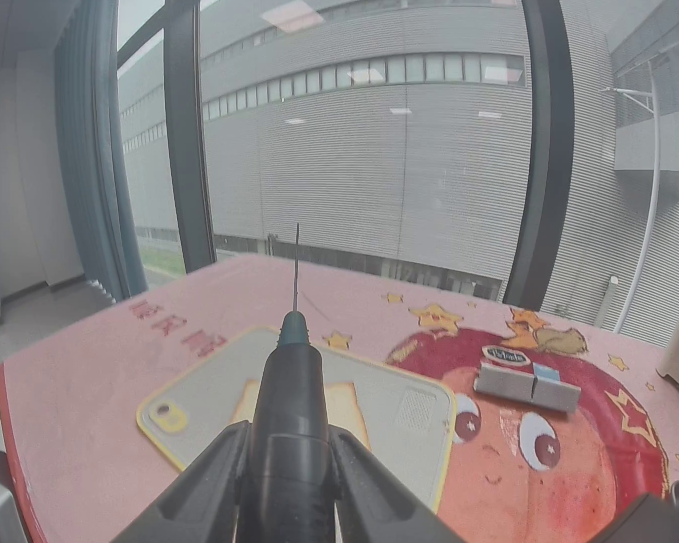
How far does point <51, 266> lie from the point of view of this shot?
190 centimeters

distance from point <176, 235> to point <152, 88>?
101 centimeters

Kindly provide the distance between point <51, 266> and point <257, 300>.
351 centimeters

What distance is point <176, 235> from the camera at?
153 centimeters

